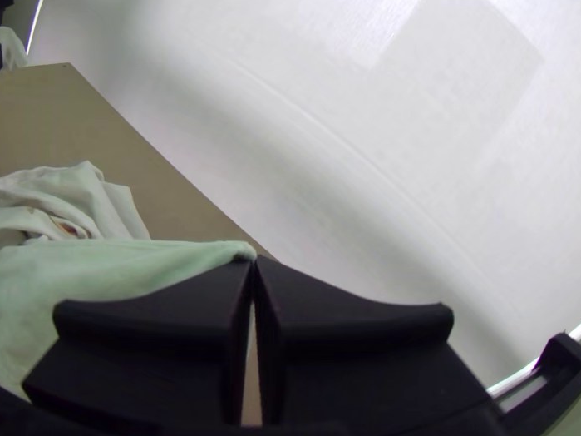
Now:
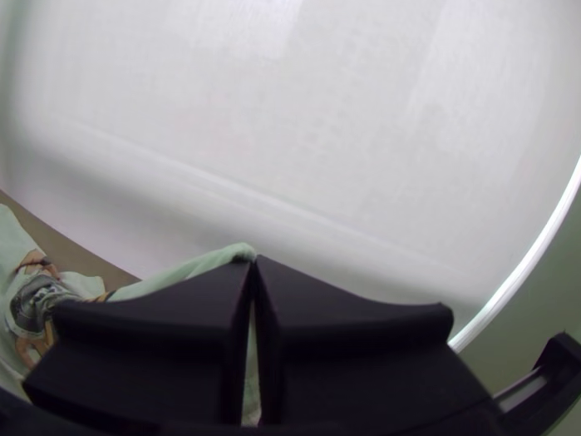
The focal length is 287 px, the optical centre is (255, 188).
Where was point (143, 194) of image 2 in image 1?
[276, 138]
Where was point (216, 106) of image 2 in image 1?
[392, 72]
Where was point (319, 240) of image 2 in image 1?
[437, 243]
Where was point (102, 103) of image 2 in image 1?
[262, 29]
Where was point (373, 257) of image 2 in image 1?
[473, 277]
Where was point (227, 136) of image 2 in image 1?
[393, 107]
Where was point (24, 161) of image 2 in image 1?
[135, 67]
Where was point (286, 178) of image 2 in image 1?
[434, 169]
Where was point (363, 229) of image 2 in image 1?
[478, 245]
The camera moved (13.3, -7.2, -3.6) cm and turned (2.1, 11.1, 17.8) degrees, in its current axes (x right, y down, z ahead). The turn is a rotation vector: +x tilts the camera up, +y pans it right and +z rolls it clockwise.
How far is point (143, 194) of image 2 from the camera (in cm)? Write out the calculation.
Same point in image 1: (276, 138)
Lens distortion: too large to triangulate
Depth by eye ≈ 51.7 cm
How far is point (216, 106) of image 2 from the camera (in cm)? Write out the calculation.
Same point in image 1: (392, 72)
Lens distortion: too large to triangulate
Depth by eye ≈ 43.8 cm
